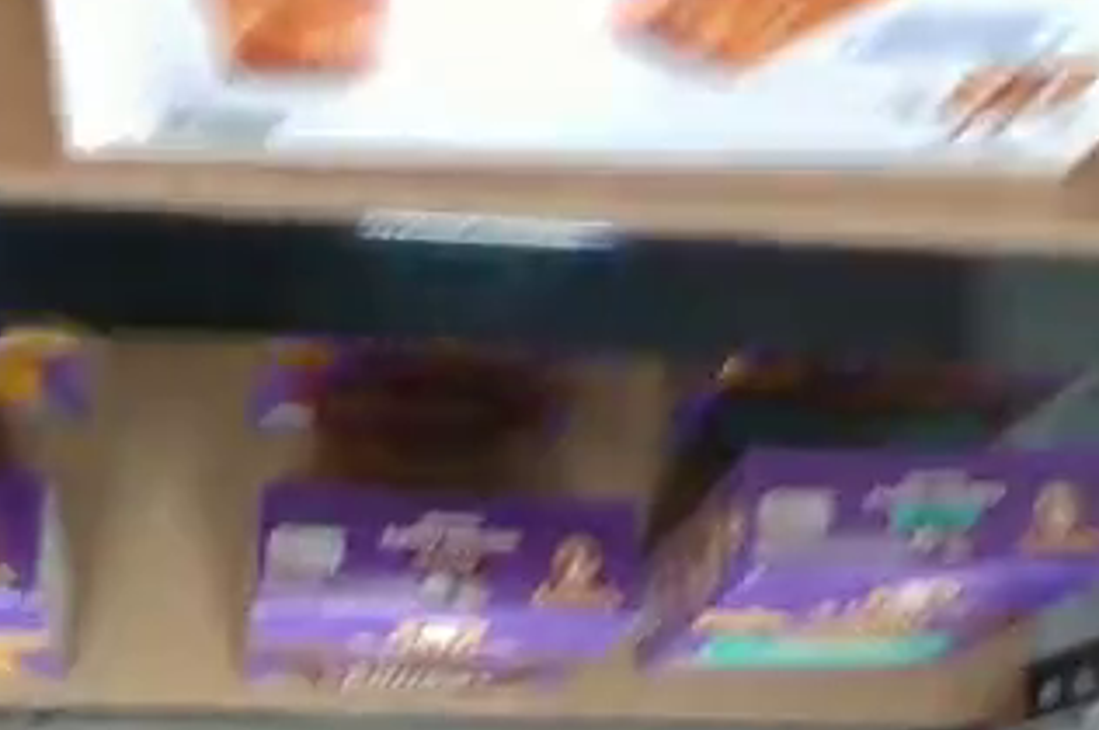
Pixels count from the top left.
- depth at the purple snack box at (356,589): 741 mm
